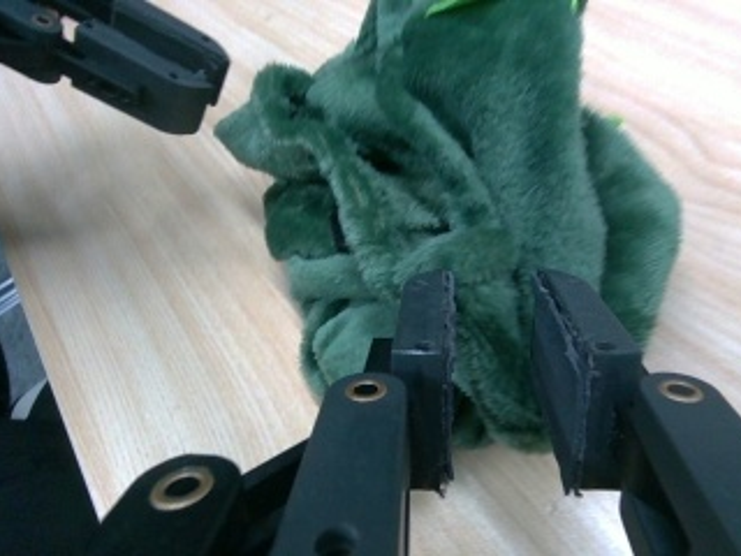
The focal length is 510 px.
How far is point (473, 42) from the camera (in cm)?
12.7
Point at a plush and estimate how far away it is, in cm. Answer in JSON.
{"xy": [434, 149], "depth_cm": 13.3}
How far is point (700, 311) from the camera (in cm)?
16.5
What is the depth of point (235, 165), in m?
0.254
